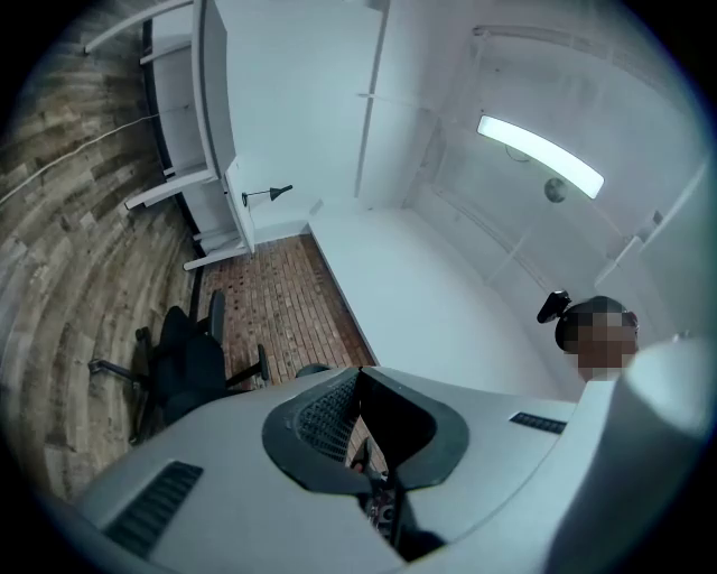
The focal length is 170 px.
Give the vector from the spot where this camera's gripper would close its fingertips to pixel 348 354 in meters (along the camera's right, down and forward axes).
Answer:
(-0.067, 0.438, 1.017)

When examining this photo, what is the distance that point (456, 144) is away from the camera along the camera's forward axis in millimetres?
1469

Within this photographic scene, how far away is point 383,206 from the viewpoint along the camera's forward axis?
226.6cm

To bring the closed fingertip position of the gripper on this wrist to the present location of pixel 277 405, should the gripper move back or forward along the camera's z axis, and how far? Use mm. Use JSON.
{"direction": "back", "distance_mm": 50}

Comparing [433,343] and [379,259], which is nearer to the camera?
[433,343]

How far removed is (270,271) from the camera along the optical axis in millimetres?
1490

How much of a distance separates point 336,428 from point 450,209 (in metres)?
2.319

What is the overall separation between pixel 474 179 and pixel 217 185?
2.599 m

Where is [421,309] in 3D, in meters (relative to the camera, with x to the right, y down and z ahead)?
(0.518, 0.204, 1.299)

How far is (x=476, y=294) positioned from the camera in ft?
4.870

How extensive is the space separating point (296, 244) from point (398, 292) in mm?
1205

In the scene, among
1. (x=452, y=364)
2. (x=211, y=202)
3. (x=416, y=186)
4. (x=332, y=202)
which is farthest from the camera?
(x=416, y=186)

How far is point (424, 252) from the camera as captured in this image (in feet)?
5.783

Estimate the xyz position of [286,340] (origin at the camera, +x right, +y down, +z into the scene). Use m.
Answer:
(-0.508, 0.397, 1.118)

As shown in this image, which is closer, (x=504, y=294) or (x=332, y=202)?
(x=504, y=294)

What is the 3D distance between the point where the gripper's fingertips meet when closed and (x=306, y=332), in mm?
1177

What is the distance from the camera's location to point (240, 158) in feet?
3.689

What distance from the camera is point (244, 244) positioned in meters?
1.283

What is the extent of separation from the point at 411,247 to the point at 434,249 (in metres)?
0.291

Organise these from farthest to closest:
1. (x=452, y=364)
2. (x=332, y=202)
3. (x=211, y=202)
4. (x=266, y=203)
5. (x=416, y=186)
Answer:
(x=416, y=186) > (x=332, y=202) > (x=266, y=203) > (x=211, y=202) > (x=452, y=364)

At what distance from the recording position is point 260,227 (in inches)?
63.72

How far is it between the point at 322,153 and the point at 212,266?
5.301 feet

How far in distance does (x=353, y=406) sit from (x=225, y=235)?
2.031 metres

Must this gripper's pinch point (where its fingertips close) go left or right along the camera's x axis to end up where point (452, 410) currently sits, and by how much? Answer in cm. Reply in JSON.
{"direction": "right", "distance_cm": 3.0}

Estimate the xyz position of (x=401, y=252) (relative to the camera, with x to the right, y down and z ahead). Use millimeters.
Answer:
(460, -334, 1705)

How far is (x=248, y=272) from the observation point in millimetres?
1439

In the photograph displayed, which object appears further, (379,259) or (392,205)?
(392,205)
